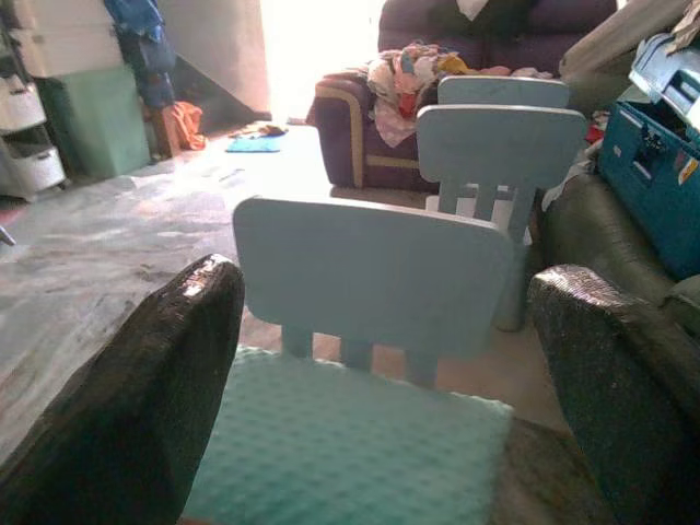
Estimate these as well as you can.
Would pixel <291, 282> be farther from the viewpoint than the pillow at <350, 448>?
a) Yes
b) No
a) Yes

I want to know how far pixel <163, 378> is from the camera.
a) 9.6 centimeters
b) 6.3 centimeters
b) 6.3 centimeters

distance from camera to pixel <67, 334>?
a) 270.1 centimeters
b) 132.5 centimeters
b) 132.5 centimeters

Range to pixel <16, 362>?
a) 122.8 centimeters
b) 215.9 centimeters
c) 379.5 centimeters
a) 122.8 centimeters

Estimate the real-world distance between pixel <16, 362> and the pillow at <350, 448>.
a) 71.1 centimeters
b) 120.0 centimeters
b) 120.0 centimeters

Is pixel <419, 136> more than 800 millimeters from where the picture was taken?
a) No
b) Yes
b) Yes

